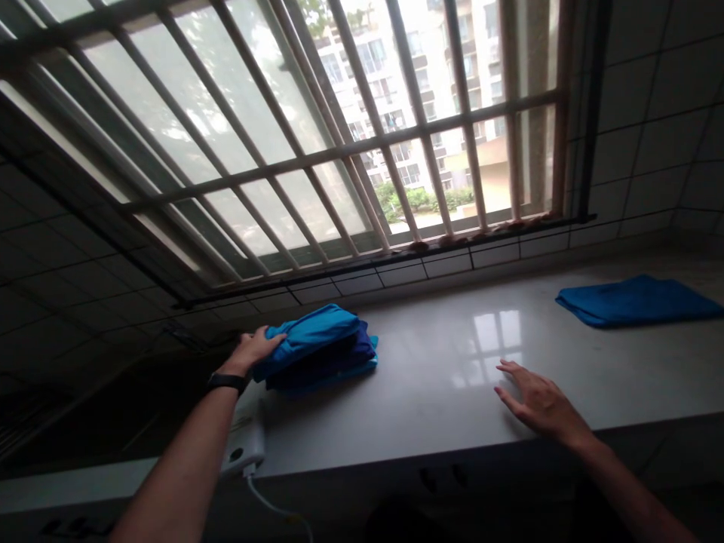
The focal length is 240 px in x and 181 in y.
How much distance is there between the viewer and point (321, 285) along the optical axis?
2.686ft

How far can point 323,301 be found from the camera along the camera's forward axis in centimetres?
85.6

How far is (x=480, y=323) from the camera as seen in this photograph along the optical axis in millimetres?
901

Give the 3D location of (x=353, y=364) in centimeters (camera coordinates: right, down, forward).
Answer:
(-1.7, 26.8, 51.6)

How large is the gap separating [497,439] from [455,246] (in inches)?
22.65

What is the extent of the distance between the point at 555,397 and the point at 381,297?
0.575m

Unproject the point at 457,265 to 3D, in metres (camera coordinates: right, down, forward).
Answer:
(0.303, -0.023, 0.719)

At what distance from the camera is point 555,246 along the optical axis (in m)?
0.648

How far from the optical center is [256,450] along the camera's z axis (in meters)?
0.418

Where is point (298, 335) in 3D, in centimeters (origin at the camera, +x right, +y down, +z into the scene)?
(-12.6, 17.4, 50.6)

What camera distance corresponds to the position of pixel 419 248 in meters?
0.701

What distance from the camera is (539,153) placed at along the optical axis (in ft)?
1.900

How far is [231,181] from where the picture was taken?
0.636 m

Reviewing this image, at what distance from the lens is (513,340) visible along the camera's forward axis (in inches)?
38.92

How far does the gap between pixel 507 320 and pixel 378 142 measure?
945 millimetres
